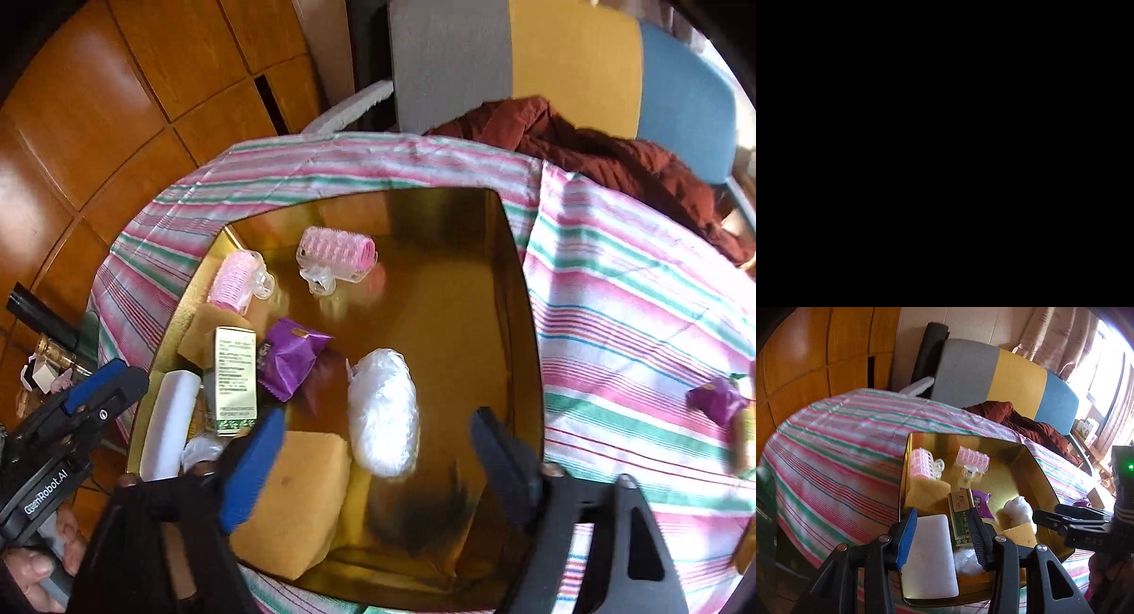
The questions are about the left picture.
Would you mind estimating how wide the white plastic bag at pixel 385,411 is in inches? Number only.
1.5
Camera-to-yellow sponge at pixel 289,500 range in inches? Number only.
4.6
